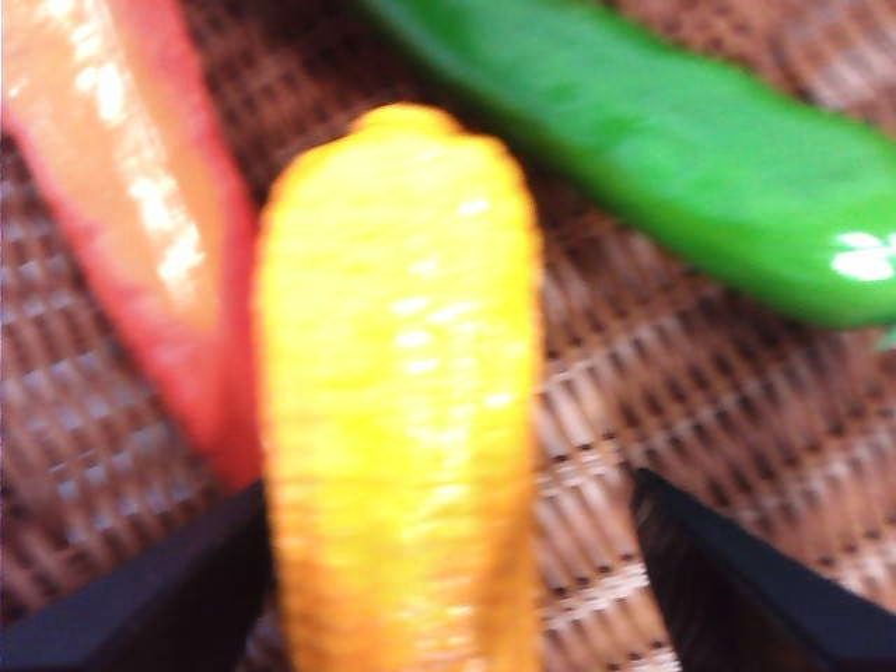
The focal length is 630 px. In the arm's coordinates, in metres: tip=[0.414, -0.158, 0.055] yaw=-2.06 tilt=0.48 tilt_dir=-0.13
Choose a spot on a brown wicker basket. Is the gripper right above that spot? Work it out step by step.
Brown wicker basket: pixel (766, 413)
Where the gripper would land: (463, 489)
Offset right in the image ≈ 0.060 m
Offset up in the image ≈ 0.014 m
Image right, in the arm's axes = (cos(yaw), sin(yaw)) = (cos(-2.06), sin(-2.06)) = (-0.470, -0.883)
Image up, in the arm's axes = (-sin(yaw), cos(yaw)) = (0.883, -0.470)
Move = offset right × image right + offset up × image up = 0.060 × (-0.470, -0.883) + 0.014 × (0.883, -0.470) = (-0.016, -0.060) m
Target = tip + move = (0.414, -0.158) + (-0.016, -0.060) = (0.398, -0.218) m
Length of the move = √((-0.016)² + (-0.060)²) = 0.062 m
Lined up (within 0.02 m)? 0.062 ≥ 0.02, so no
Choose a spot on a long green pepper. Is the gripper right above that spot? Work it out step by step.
Long green pepper: pixel (770, 189)
Where the gripper would land: (463, 489)
Offset right in the image ≈ 0.052 m
Offset up in the image ≈ 0.051 m
Image right, in the arm's axes = (cos(yaw), sin(yaw)) = (cos(-2.06), sin(-2.06)) = (-0.470, -0.883)
Image up, in the arm's axes = (-sin(yaw), cos(yaw)) = (0.883, -0.470)
Move = offset right × image right + offset up × image up = 0.052 × (-0.470, -0.883) + 0.051 × (0.883, -0.470) = (0.021, -0.070) m
Target = tip + move = (0.414, -0.158) + (0.021, -0.070) = (0.435, -0.228) m
Length of the move = √(0.021² + (-0.070)²) = 0.073 m
Lined up (within 0.02 m)? 0.073 ≥ 0.02, so no
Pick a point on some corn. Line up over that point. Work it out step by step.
Corn: pixel (396, 293)
Where the gripper would land: (463, 489)
Offset right in the image ≈ -0.004 m
Offset up in the image ≈ 0.034 m
Image right, in the arm's axes = (cos(yaw), sin(yaw)) = (cos(-2.06), sin(-2.06)) = (-0.470, -0.883)
Image up, in the arm's axes = (-sin(yaw), cos(yaw)) = (0.883, -0.470)
Move = offset right × image right + offset up × image up = -0.004 × (-0.470, -0.883) + 0.034 × (0.883, -0.470) = (0.032, -0.012) m
Target = tip + move = (0.414, -0.158) + (0.032, -0.012) = (0.446, -0.170) m
Length of the move = √(0.032² + (-0.012)²) = 0.034 m
Already lined up (within 0.02 m)? 0.034 ≥ 0.02, so no
